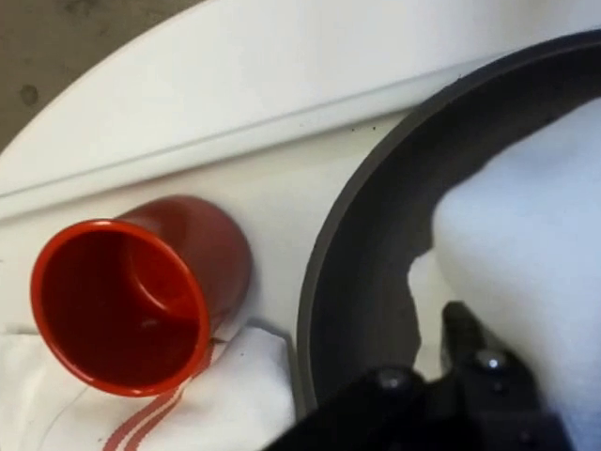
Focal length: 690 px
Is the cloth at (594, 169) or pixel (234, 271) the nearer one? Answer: The cloth at (594, 169)
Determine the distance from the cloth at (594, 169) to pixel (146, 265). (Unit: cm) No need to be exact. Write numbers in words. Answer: Thirty-two centimetres
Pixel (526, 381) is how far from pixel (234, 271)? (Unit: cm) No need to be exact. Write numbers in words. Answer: Twenty-eight centimetres
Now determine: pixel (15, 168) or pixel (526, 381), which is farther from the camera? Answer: Pixel (15, 168)
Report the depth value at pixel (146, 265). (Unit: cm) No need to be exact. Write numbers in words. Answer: Forty-two centimetres
